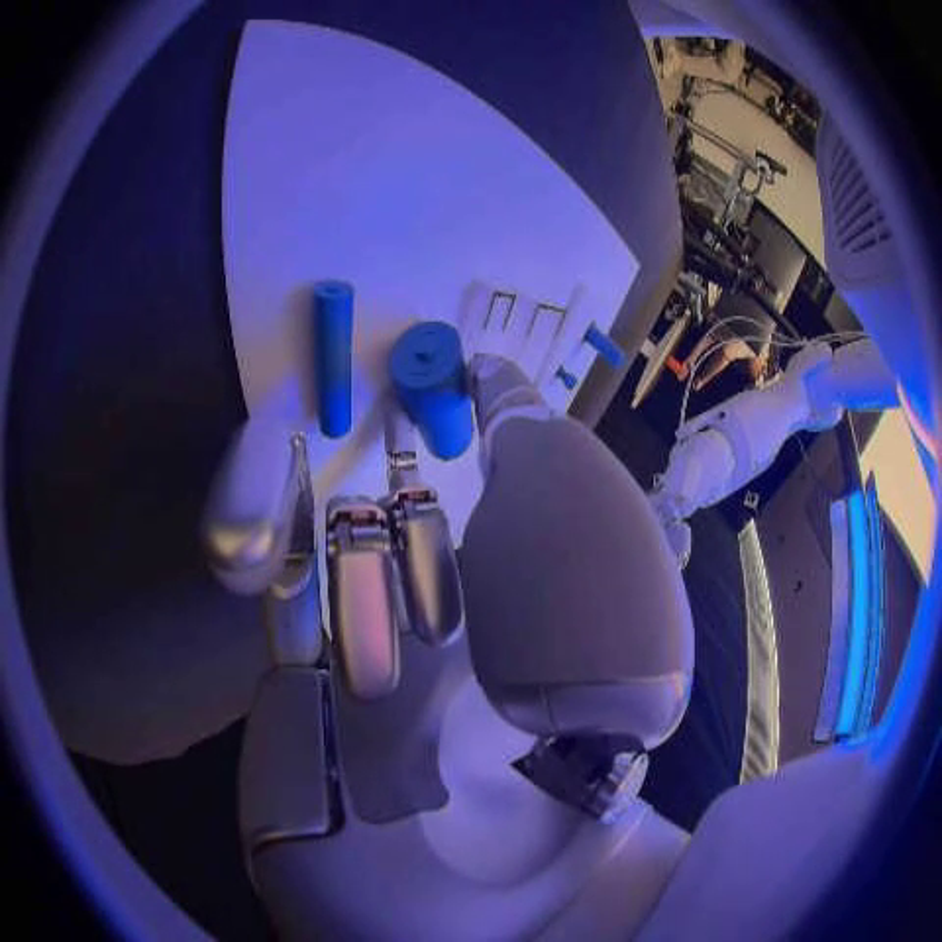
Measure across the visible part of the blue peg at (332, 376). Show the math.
True size ≈ 5.1 cm
Endpoints: (332, 281), (332, 438)
Size in the image = 438 - 281 = 157 px
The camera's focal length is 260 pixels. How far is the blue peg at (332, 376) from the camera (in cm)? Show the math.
Depth = focal length * true size / size in the image = 260 * 5.1 / 157 = 8.4 cm
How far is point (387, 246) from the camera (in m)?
0.085
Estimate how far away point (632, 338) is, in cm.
45.3
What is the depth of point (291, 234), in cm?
5.9
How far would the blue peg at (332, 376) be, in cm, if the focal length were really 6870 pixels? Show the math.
Depth = focal length * true size / size in the image = 6870 * 5.1 / 157 = 223.2 cm
